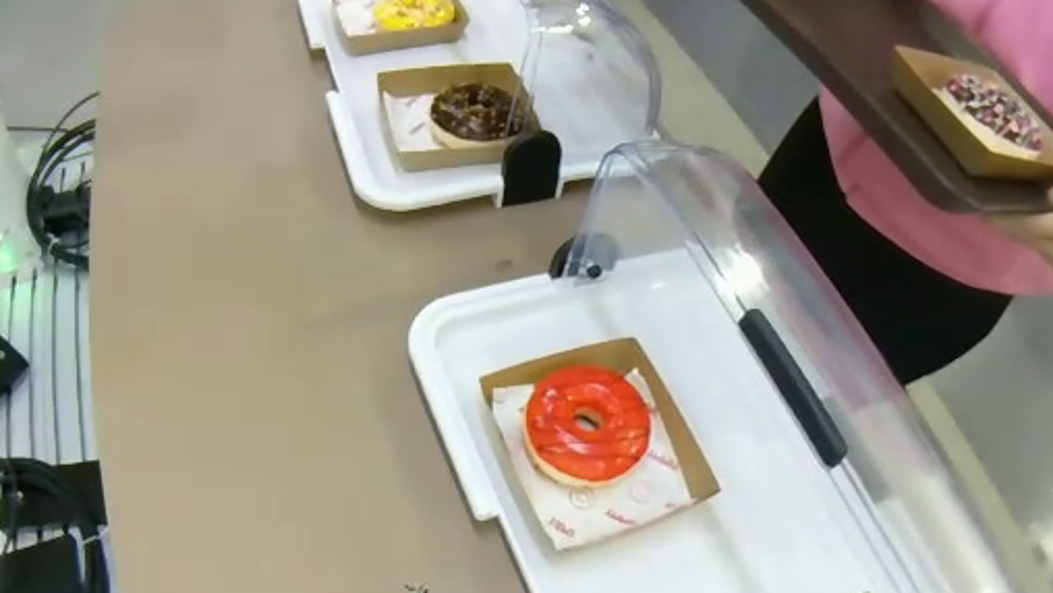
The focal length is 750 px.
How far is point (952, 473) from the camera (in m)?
0.41
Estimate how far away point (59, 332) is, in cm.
64.1
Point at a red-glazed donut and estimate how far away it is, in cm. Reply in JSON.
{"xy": [589, 421], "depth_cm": 53.3}
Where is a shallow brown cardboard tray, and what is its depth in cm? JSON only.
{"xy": [363, 44], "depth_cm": 71.5}
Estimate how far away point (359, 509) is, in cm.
48.8
